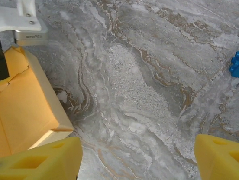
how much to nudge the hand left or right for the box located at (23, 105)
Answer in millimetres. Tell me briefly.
Just about 166 mm to the left.
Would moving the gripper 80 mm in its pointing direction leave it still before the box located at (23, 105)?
yes
